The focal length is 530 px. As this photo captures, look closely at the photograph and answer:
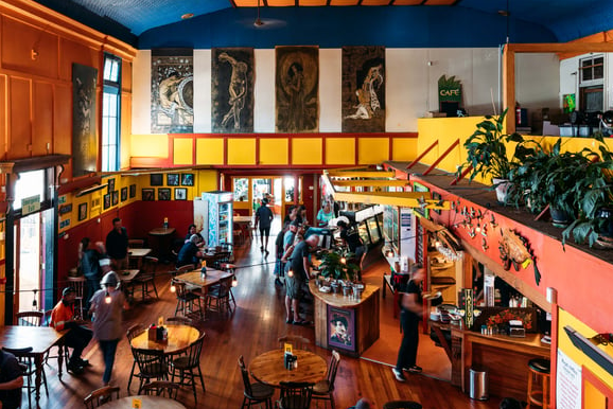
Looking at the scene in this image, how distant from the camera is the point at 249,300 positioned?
11.0m

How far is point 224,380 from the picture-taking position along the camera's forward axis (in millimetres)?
7361

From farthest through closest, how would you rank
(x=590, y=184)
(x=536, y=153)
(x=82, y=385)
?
1. (x=82, y=385)
2. (x=536, y=153)
3. (x=590, y=184)

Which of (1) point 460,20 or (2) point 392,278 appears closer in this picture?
(2) point 392,278

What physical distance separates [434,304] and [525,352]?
2.73m

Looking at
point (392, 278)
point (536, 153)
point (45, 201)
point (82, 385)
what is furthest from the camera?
point (392, 278)

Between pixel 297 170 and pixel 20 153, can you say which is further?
pixel 297 170

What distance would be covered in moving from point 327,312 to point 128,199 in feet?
25.7

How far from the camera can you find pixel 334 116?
14.2 meters

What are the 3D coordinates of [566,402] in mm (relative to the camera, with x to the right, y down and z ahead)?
(2135, 1623, 4421)

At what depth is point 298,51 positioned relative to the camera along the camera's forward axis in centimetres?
1407

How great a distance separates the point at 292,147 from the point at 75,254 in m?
6.26

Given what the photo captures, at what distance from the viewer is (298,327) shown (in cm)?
942

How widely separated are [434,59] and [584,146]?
9.56m

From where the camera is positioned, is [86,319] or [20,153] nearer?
[20,153]

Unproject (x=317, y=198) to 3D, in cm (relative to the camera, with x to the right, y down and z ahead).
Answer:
(34, -18, 1647)

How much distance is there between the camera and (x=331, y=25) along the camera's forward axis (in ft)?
46.2

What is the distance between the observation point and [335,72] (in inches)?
555

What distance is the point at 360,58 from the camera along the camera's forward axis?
1403 centimetres

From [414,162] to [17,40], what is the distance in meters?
7.31

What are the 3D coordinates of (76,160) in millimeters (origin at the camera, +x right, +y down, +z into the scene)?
(-4488, -860, 10210)

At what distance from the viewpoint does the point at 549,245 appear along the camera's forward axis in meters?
4.52

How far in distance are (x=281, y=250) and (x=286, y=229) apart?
759 mm
